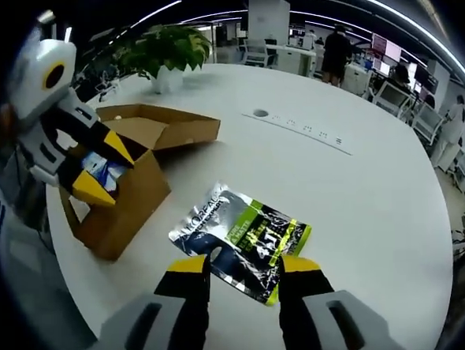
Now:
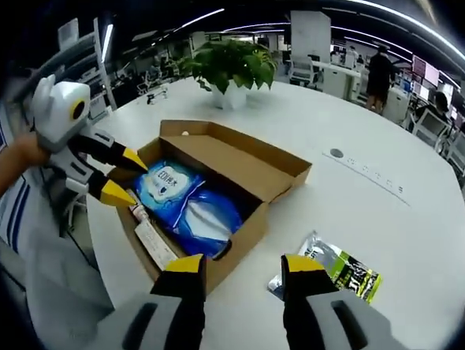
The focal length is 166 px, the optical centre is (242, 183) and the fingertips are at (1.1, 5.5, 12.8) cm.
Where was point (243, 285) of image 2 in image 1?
[147, 239]
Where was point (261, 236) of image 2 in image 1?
[167, 193]
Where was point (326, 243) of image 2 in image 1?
[234, 193]
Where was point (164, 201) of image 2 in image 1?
[94, 173]
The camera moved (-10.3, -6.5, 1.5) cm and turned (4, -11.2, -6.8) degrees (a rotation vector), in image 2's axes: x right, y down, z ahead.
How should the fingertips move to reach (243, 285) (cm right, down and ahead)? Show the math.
In image 1: (147, 239)
Lens distortion: too large to triangulate
Depth by eye ≈ 20.4 cm
Right of the camera ≈ 0.1 cm
Down from the camera ≈ 14.4 cm
From the fingertips = (right, down, depth) − fingertips = (0.1, 14.4, 20.4) − (1.1, 5.5, 12.8) = (-1.0, 8.9, 7.6) cm
Between the fingers? no
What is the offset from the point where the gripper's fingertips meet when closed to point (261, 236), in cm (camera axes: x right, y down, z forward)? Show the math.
In image 1: (167, 193)
Lens distortion: too large to triangulate
Depth by eye ≈ 24.4 cm
Right of the camera ≈ 2.9 cm
Down from the camera ≈ 8.1 cm
From the fingertips = (right, down, depth) − fingertips = (2.9, 8.1, 24.4) − (1.1, 5.5, 12.8) = (1.8, 2.6, 11.6) cm
Between the fingers? no
